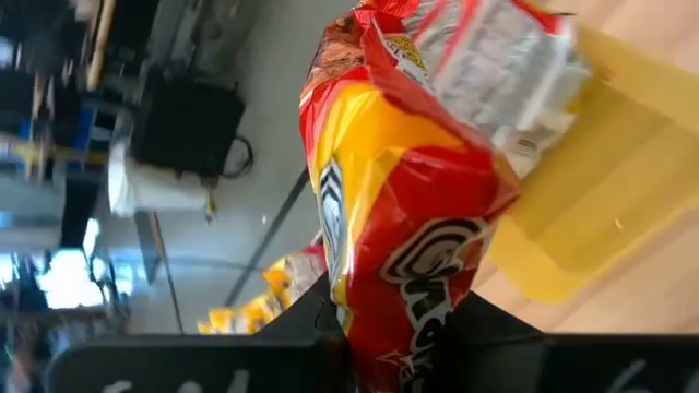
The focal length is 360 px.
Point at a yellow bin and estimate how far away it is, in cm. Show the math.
Location: (613, 183)
Edge pixels: (565, 298), (660, 62)
Size in pixels = √((660 - 565)² + (298 - 62)²) = 254 px
Actual size ≈ 16.2 cm
Depth = focal length · actual size / size in pixels = 360 · 16.2 / 254 = 23.0 cm
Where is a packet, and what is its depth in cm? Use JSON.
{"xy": [416, 187], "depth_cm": 5.3}
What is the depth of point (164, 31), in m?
2.219
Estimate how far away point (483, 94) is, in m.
0.200
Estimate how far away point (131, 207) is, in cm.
222.5
